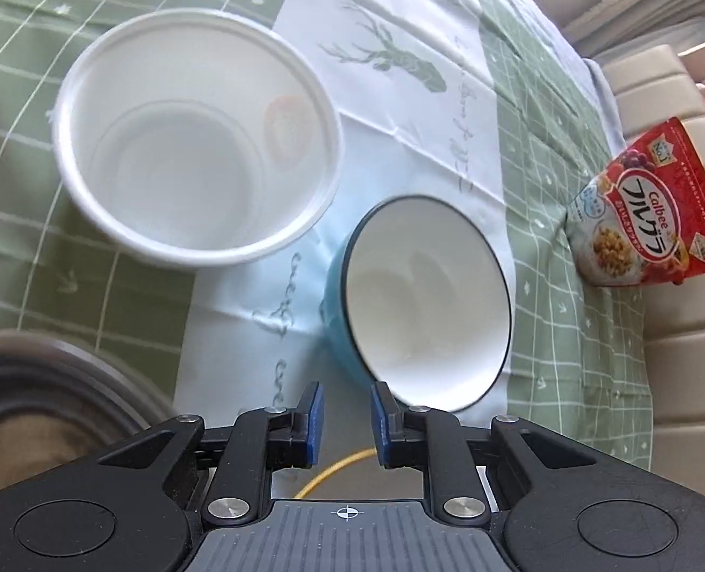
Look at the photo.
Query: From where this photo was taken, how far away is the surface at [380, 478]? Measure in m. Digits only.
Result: 0.268
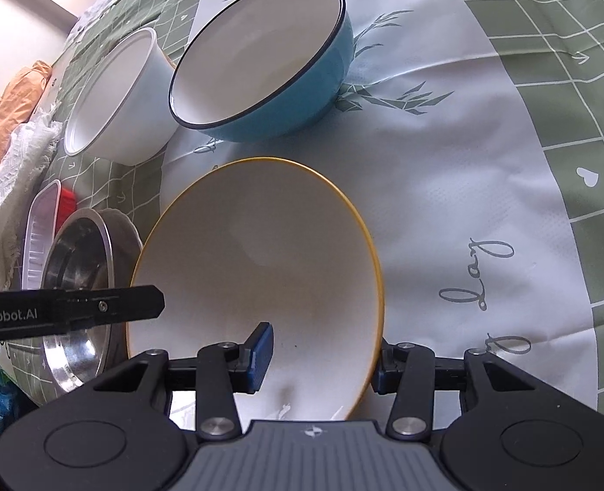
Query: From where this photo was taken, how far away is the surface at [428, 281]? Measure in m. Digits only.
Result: 0.163
